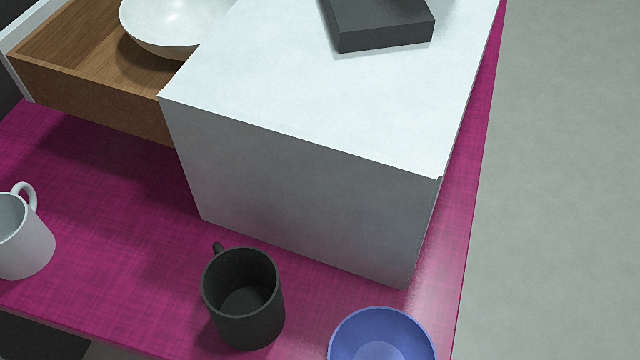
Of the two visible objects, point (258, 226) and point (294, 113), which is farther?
point (258, 226)

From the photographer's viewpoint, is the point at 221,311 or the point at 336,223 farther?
the point at 221,311

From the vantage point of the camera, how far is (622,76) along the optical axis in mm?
1855

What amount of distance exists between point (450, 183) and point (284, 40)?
0.341 m

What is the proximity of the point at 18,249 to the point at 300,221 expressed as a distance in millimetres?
357

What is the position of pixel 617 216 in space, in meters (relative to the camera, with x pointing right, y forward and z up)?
(0.873, 1.497, -0.108)

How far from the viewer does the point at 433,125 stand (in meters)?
0.512

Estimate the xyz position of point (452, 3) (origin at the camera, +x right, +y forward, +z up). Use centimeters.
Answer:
(16.5, 63.4, 21.9)

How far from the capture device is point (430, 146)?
0.496 metres

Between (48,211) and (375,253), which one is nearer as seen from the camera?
(375,253)

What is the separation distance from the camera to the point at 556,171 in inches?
62.91

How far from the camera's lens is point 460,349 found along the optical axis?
126.8 cm

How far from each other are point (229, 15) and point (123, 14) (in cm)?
19.6

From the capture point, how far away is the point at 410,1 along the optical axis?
1.922 feet

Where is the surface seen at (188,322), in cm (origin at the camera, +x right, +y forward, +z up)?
(-16.6, 64.4, -18.0)

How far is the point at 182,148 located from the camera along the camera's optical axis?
1.980 feet

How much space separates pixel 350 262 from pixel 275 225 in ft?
0.357

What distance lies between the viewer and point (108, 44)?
770 millimetres

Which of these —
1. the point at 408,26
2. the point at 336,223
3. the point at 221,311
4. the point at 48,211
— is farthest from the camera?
the point at 48,211

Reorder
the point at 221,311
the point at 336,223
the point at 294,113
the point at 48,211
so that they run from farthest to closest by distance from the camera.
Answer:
the point at 48,211
the point at 221,311
the point at 336,223
the point at 294,113

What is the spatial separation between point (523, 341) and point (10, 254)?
1.145m

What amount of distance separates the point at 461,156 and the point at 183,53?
17.38 inches

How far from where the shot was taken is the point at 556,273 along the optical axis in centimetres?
138.9
